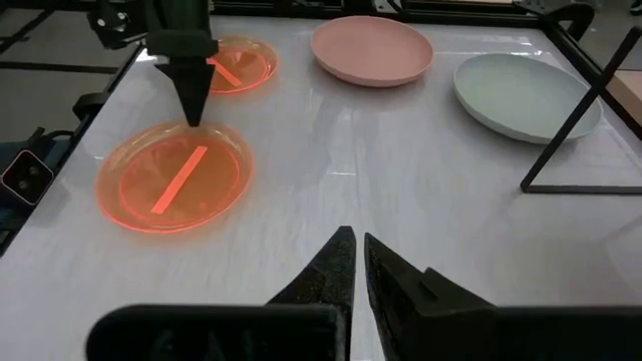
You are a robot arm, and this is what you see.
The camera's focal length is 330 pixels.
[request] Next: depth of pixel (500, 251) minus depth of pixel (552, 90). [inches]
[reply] -7.0
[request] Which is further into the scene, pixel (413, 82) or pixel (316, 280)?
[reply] pixel (413, 82)
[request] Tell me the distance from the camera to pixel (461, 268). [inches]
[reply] 12.0
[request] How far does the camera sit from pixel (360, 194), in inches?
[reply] 14.0
